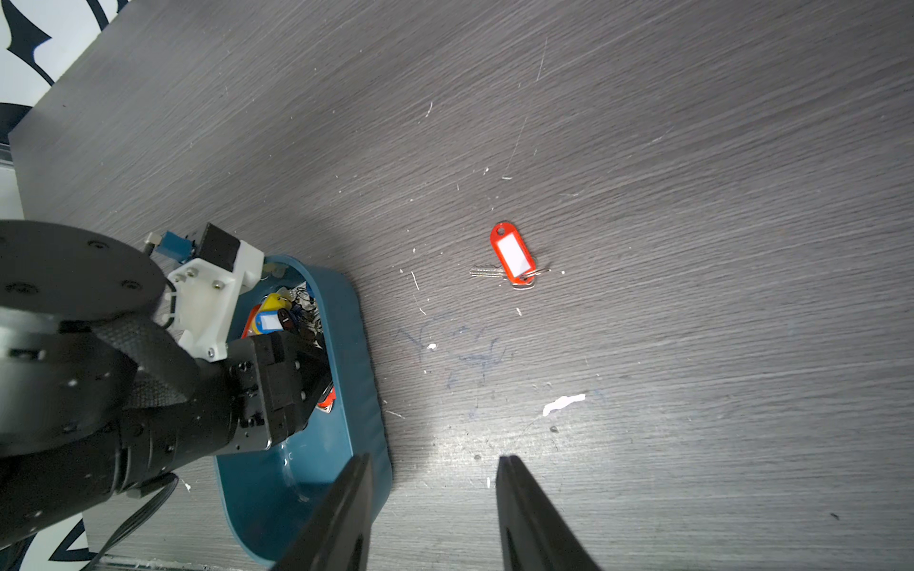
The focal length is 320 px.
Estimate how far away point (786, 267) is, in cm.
19.0
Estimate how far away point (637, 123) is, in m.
0.217
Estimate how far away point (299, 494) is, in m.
0.343
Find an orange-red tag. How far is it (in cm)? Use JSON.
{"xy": [519, 264], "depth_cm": 24.6}
